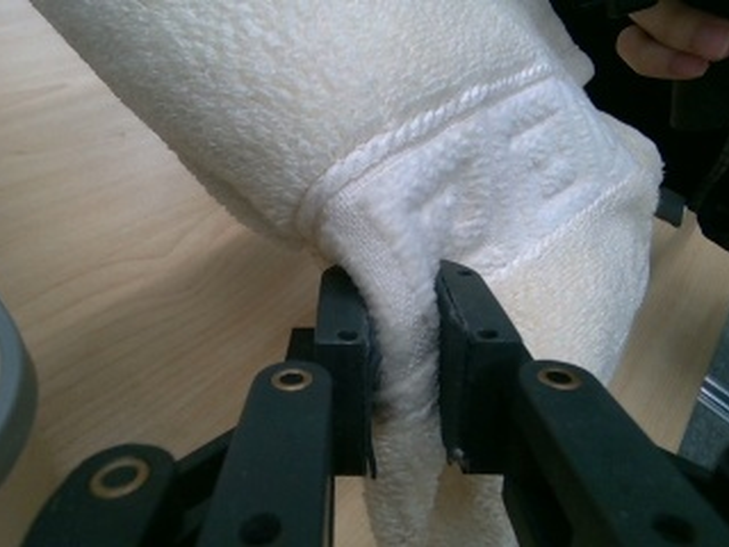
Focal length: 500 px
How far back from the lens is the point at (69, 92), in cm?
The point at (69, 92) lies at roughly 31.4 centimetres from the camera.

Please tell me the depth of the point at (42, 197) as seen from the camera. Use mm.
The point at (42, 197) has a depth from the camera of 255 millimetres.

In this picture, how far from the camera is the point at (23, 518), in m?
Looking through the camera, the point at (23, 518) is about 0.165 metres away.

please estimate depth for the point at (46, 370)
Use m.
From the viewpoint of this photo, the point at (46, 370) is 0.199 metres away.

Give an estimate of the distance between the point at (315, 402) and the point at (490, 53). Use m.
Measured in 3D, the distance from the point at (315, 402) to the point at (490, 53) is 0.097 metres.

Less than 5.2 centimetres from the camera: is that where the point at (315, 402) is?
No

